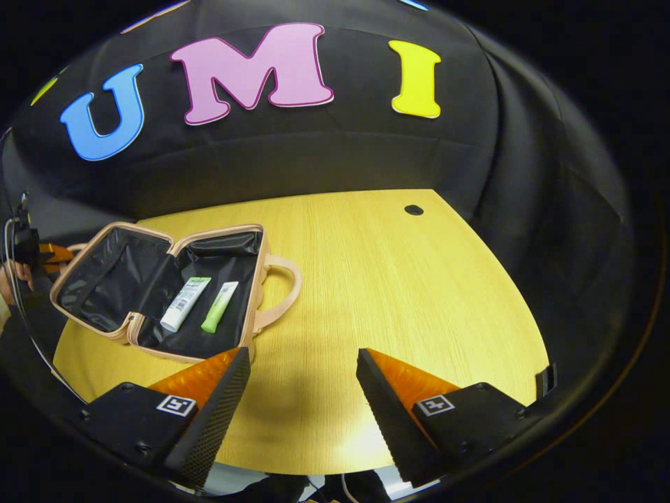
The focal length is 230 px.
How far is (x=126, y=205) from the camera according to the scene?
475 mm

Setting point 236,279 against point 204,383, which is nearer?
point 204,383

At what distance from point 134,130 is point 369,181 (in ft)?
2.30

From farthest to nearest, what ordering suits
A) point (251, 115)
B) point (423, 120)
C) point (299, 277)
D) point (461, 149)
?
point (461, 149)
point (423, 120)
point (251, 115)
point (299, 277)

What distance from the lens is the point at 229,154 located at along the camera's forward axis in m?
0.48

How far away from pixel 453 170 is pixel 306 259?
0.62 metres

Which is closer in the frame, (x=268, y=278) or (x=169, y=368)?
(x=169, y=368)

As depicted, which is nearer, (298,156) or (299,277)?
(299,277)

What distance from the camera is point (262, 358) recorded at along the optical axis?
293 millimetres

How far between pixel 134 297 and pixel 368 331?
0.43 m

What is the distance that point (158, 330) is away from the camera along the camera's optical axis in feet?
0.95

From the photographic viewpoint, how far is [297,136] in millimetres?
491

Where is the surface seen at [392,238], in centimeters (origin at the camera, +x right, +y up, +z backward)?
(13.8, 3.5, -52.0)

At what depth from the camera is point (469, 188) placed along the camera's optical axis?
0.72 meters

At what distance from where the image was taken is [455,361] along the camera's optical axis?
283 millimetres

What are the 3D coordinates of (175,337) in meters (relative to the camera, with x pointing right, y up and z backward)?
(-0.275, -0.174, -0.294)

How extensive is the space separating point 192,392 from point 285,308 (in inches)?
9.35

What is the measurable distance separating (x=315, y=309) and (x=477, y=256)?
0.41 m

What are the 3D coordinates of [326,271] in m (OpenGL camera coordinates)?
(-0.015, -0.045, -0.442)

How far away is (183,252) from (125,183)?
1.180 feet

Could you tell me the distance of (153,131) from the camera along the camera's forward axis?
34.0 cm

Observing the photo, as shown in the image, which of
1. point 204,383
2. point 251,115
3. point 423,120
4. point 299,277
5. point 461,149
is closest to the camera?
point 204,383

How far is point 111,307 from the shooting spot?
0.28 metres
